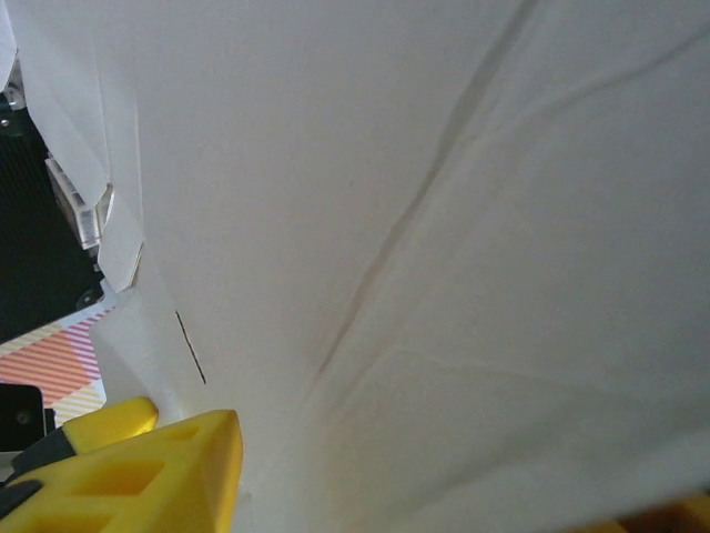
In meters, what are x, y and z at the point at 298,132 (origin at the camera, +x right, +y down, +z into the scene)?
(-0.014, -0.037, 0.118)

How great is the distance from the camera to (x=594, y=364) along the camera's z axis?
0.080 meters

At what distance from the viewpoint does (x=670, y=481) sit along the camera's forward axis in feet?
0.199

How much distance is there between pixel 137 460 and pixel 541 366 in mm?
77

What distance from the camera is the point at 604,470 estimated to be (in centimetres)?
7.0

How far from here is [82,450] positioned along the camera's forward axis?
7.84 inches

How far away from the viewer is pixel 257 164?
0.141 meters

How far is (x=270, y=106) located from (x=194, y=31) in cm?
4.3

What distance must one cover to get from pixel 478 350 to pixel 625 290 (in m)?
0.038

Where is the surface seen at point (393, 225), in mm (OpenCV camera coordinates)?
(10, -10, 105)

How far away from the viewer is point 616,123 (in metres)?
0.061

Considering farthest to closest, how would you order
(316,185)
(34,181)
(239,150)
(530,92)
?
1. (34,181)
2. (239,150)
3. (316,185)
4. (530,92)

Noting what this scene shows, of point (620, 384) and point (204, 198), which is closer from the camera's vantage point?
point (620, 384)

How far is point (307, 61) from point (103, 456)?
92 mm

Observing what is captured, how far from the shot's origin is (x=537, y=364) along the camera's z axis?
89mm

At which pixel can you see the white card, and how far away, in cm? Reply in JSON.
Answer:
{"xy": [422, 167], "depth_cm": 9.1}

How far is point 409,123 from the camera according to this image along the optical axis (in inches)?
3.49

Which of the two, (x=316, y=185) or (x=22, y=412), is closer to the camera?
(x=316, y=185)
